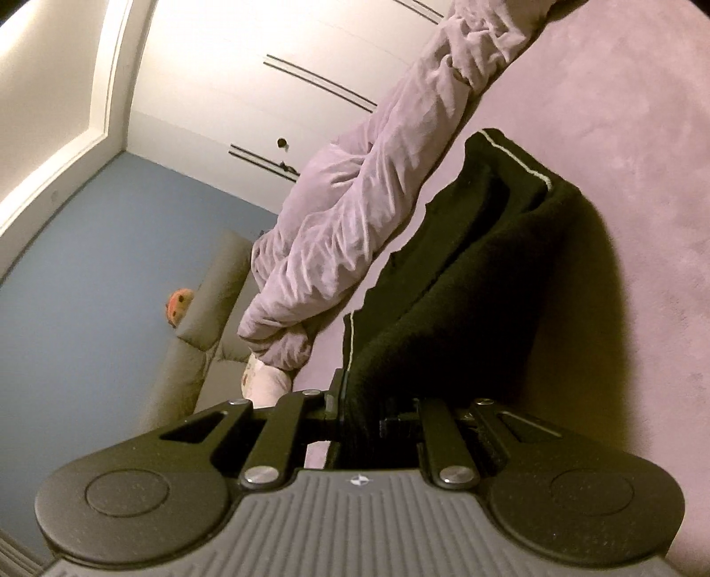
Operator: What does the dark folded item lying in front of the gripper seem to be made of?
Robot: Soft, fuzzy fabric
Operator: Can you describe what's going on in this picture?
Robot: A gripper is positioned over a bed with a pinkish-purple cover, right by a dark folded cloth with light edging. A bunched blanket lies further along the bed. Behind it are white cabinet doors with dark handles, a blue-grey wall and some grey-beige cushioned furniture.
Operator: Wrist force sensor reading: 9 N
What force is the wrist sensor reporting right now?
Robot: The wrist force sensor is reporting 9 N.
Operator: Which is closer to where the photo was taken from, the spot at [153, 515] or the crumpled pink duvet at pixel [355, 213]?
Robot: spot at [153, 515]
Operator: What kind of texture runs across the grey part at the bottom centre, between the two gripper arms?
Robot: Parallel raised ridges
